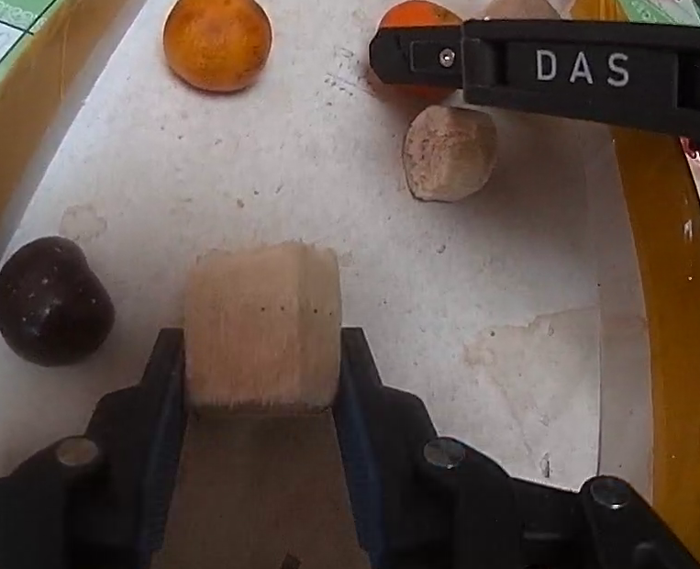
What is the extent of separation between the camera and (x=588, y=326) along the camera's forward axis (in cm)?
18.0

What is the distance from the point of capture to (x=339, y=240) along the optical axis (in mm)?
158

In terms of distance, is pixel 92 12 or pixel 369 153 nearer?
pixel 92 12

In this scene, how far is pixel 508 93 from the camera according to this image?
105mm

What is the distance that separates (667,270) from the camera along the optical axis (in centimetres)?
16.3

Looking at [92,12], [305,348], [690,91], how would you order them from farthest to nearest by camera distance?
[92,12] > [305,348] > [690,91]

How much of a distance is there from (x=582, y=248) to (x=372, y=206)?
84mm

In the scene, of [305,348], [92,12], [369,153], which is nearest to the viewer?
[305,348]

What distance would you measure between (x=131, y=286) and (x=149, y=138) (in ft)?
0.147

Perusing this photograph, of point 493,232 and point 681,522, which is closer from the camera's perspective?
point 681,522

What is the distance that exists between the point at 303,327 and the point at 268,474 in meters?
0.044

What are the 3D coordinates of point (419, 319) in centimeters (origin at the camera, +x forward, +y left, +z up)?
(15.8, -2.0, -1.0)

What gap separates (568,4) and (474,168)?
6.01 inches

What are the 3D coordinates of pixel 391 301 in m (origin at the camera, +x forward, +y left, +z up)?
(0.157, -0.012, -0.005)

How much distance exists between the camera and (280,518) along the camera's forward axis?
12.3 cm

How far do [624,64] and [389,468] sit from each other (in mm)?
77

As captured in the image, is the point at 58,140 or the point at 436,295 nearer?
the point at 58,140

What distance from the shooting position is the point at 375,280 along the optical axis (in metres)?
0.158

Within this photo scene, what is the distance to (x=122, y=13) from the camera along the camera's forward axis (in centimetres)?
14.5

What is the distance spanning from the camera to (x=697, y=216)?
157 millimetres

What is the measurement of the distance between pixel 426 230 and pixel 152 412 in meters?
0.107

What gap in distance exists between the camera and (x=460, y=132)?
0.160 meters

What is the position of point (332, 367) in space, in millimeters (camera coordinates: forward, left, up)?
(108, 3, -16)
